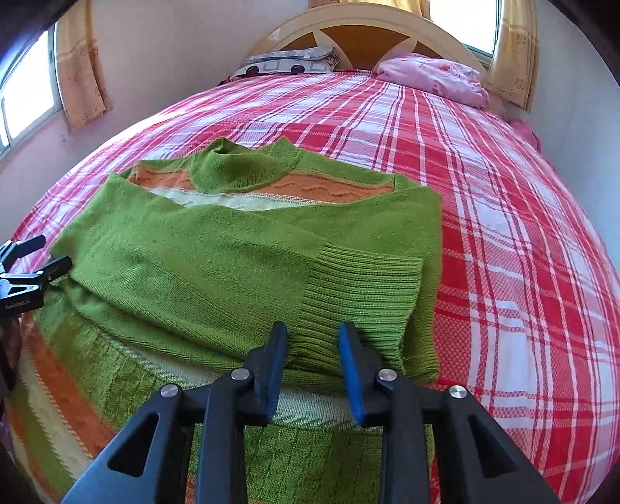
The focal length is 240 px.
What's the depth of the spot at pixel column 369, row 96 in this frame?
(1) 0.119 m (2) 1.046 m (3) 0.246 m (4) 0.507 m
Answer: (4)
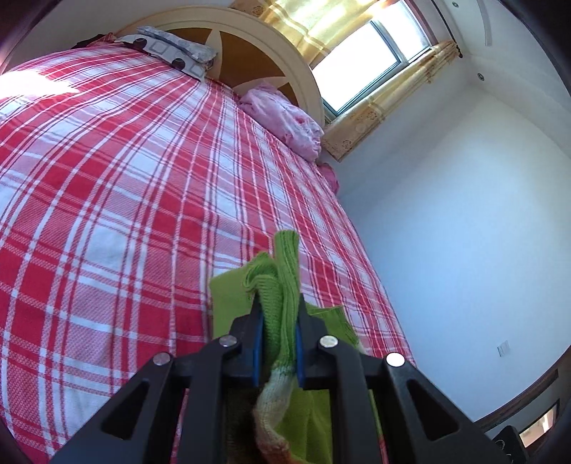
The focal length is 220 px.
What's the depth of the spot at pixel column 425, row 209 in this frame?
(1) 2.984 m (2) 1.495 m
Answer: (2)
